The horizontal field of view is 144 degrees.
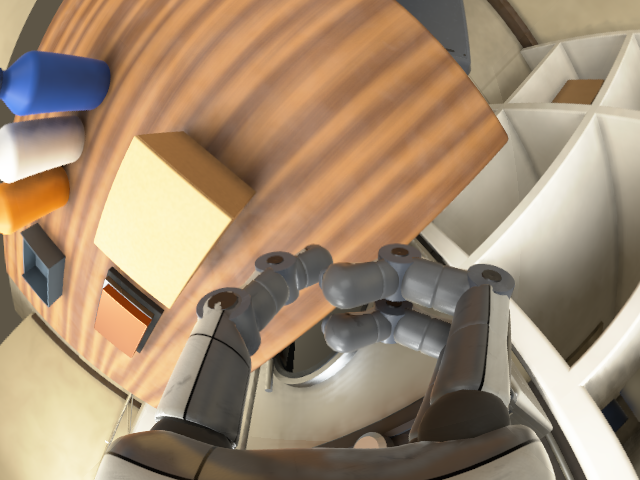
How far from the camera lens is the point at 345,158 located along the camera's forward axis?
0.977 ft

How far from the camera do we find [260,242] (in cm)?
34.1

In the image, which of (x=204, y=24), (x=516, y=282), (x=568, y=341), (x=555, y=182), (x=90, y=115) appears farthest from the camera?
(x=568, y=341)

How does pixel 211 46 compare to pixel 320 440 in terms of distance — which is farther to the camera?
pixel 320 440

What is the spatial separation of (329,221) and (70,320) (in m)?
0.724

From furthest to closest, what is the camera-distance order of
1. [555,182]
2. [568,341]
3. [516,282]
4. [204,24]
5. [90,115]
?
[568,341] > [516,282] > [555,182] > [90,115] > [204,24]

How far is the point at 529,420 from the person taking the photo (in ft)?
0.940

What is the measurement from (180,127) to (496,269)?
0.349m

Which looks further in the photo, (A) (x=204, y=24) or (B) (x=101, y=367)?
(B) (x=101, y=367)

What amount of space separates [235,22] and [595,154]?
817 millimetres

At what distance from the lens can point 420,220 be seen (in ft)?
1.089

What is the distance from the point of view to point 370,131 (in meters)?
0.284

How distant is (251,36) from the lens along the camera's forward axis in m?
0.231

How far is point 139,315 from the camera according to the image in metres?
0.351

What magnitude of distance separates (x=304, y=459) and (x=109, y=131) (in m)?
0.434

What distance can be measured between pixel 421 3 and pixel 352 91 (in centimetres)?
81.5

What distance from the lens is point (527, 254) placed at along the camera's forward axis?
1.493 ft

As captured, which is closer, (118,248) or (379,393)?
(118,248)

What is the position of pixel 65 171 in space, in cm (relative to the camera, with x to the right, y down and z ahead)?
(-44.9, -12.1, 27.8)

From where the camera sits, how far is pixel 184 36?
0.221 meters

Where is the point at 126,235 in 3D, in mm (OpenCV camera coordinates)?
(-209, -5, 221)

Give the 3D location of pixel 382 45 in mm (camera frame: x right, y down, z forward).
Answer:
(75, -234, 239)

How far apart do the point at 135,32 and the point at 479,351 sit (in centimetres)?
46.1
